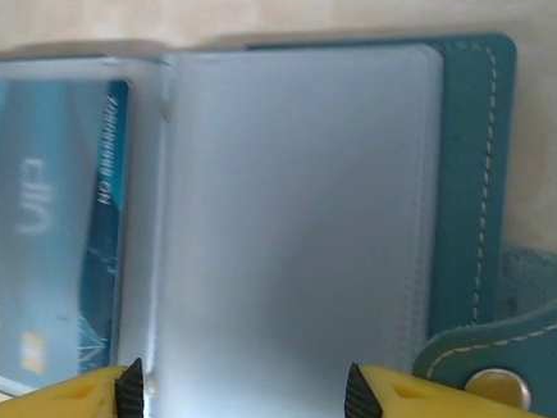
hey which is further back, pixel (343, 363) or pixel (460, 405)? Looks like pixel (343, 363).
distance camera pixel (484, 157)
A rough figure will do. Looks like 103 mm.
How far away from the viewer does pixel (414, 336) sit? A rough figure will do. About 105 mm from the camera.
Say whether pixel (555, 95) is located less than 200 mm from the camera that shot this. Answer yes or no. Yes.
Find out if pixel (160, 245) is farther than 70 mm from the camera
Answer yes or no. Yes.
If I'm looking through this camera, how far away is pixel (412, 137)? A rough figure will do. Approximately 105 mm.
